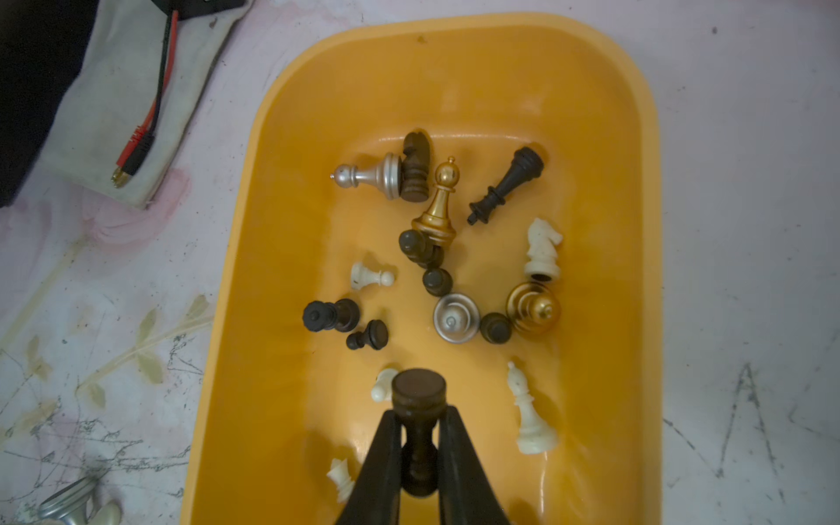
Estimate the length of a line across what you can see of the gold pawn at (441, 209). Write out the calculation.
Real size ~ 3.5 cm
Edge pixels: (429, 237), (459, 173)
Size in pixels = sqrt((459 - 429)**2 + (237 - 173)**2) = 71 px
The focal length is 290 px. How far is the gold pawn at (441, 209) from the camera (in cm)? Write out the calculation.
Distance = focal length * real size / size in pixels = 290 * 3.5 / 71 = 14.3 cm
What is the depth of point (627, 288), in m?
0.100
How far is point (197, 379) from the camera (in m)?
0.199
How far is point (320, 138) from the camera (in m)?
0.166
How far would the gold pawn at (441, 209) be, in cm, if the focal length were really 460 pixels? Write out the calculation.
Distance = focal length * real size / size in pixels = 460 * 3.5 / 71 = 22.7 cm
